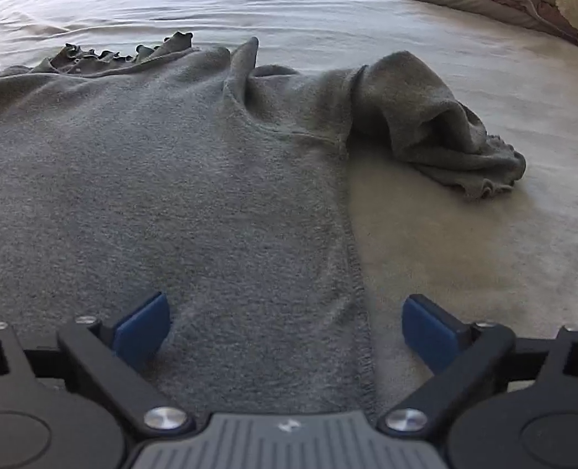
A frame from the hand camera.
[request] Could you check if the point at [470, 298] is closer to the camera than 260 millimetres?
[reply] yes
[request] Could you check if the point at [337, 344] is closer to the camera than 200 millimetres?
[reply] yes
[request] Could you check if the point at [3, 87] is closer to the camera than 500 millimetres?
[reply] yes
